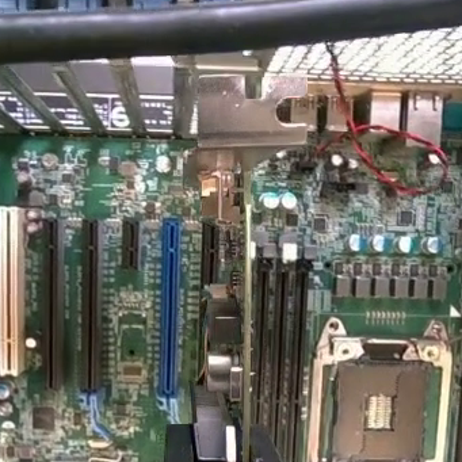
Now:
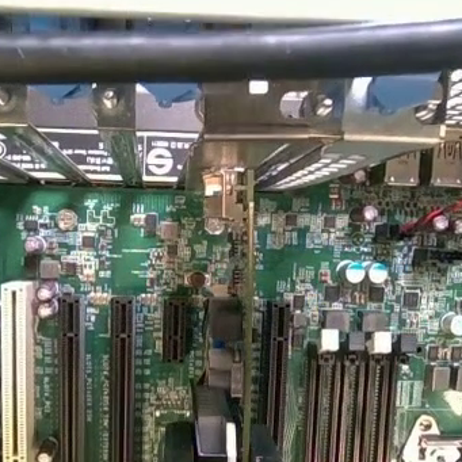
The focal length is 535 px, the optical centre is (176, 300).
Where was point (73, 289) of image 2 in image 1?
[55, 215]
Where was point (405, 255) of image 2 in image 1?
[314, 189]
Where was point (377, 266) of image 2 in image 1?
[288, 195]
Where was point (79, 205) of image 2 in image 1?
[59, 150]
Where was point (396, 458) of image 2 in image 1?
[311, 353]
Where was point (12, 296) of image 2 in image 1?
[7, 215]
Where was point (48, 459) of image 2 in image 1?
[33, 344]
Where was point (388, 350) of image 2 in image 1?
[293, 258]
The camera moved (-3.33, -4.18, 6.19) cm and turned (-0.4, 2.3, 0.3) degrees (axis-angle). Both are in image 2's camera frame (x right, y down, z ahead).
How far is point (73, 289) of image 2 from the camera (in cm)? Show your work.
Same point in image 1: (55, 215)
Lens distortion: small
Corrected for the turn = (55, 215) rotated by (0.4, -2.3, -0.3) degrees = (32, 211)
Parallax in y = 211 - 289 = -78 px
Pixels from centre = 211 - 300 = -89 px
Depth = (focal length * move down - pixels from centre * move ahead) / parallax = (535 * (-4.18) - (-89) * 6.19) / (-78) = (-2236.3 - (-550.91)) / (-78) = -1685.39 / (-78) = 21.6 cm
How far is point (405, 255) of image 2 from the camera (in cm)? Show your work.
Same point in image 1: (314, 189)
Lens distortion: small
Corrected for the turn = (314, 189) rotated by (0.4, -2.3, -0.3) degrees = (291, 186)
Parallax in x = 291 - 405 = -114 px
Pixels from centre = 291 - 176 = 115 px
Depth = (focal length * move right - pixels from centre * move ahead) / parallax = (535 * (-3.33) - 115 * 6.19) / (-114) = (-1781.55 - 711.85) / (-114) = -2493.4 / (-114) = 21.9 cm
